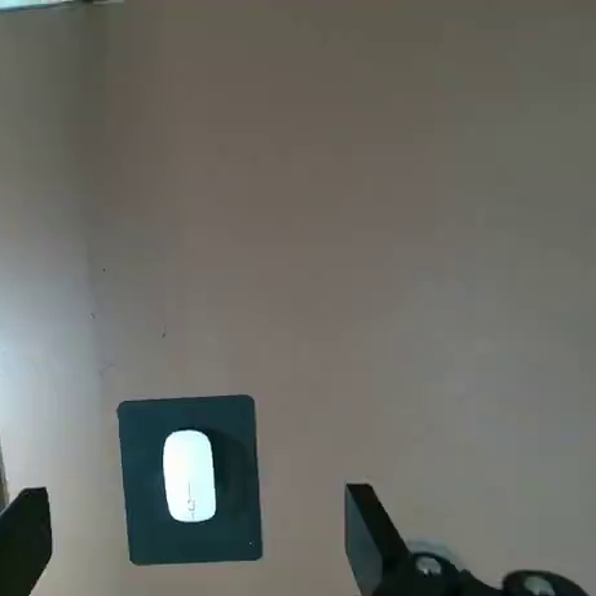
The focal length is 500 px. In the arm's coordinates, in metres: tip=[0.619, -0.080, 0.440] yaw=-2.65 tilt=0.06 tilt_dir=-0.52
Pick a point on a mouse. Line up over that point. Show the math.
Mouse: at (190, 477)
Going straight down, the gripper lands at: (234, 333)
Gap right in the image ≈ -0.051 m
Gap up in the image ≈ -0.165 m
Image right, in the arm's axes = (cos(yaw), sin(yaw)) = (cos(-2.65), sin(-2.65)) = (-0.882, -0.472)
Image up, in the arm's axes = (-sin(yaw), cos(yaw)) = (0.472, -0.882)
Move = gap right × image right + gap up × image up = -0.051 × (-0.882, -0.472) + (-0.165) × (0.472, -0.882) = (-0.033, 0.170) m
Goal = tip + move = (0.619, -0.080) + (-0.033, 0.170) = (0.586, 0.090) m
Distance to move = √((-0.033)² + 0.170²) = 0.173 m
Lined up before the move (within 0.02 m)? 0.173 ≥ 0.02, so no
